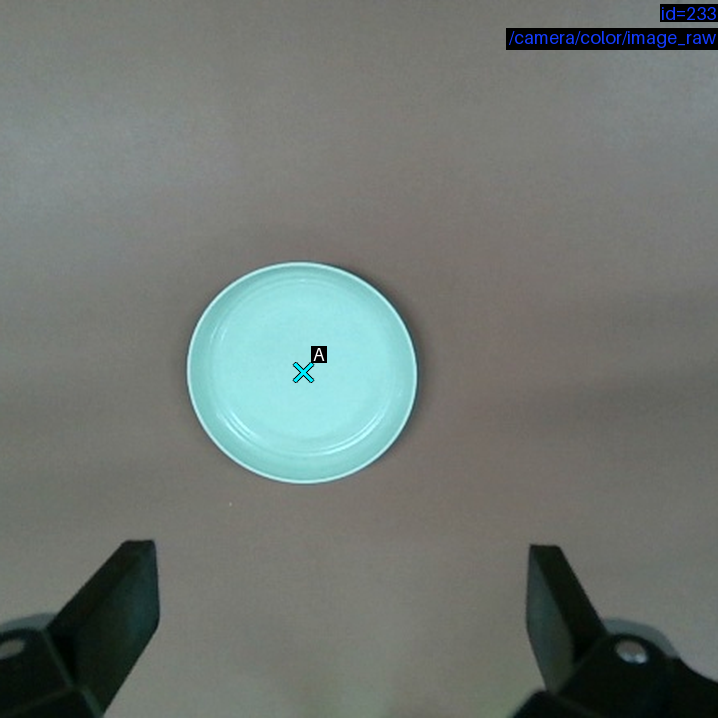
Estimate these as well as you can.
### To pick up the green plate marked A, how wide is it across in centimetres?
20.1

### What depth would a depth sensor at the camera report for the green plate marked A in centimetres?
56.6

